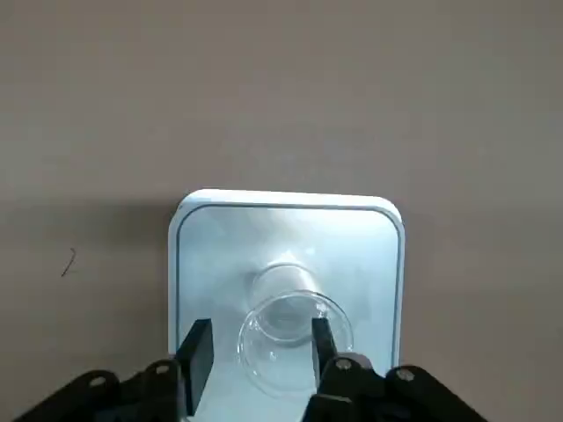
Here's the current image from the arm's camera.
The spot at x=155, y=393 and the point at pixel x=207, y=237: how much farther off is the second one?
10.7 cm

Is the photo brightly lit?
No, it's fairly dim.

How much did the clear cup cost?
Can't tell from the photo.

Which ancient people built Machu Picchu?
The Inca.

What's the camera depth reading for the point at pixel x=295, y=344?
20.6 cm

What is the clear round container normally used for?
A container like that is normally used to hold liquids or other small contents.

